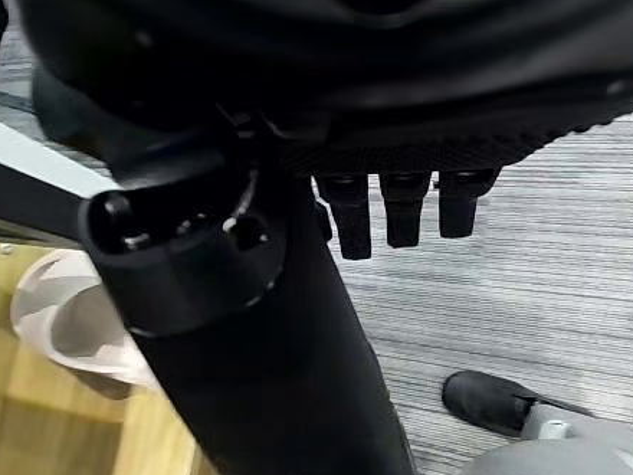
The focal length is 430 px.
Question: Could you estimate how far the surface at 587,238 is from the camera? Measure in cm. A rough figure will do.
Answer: roughly 56cm

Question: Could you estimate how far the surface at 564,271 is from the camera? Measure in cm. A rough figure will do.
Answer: roughly 56cm

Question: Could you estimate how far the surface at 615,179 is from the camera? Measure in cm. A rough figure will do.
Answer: roughly 57cm

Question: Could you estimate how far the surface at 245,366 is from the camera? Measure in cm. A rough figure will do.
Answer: roughly 6cm

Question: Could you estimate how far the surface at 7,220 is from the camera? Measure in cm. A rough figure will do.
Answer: roughly 23cm

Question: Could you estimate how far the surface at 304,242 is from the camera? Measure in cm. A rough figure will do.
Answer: roughly 7cm

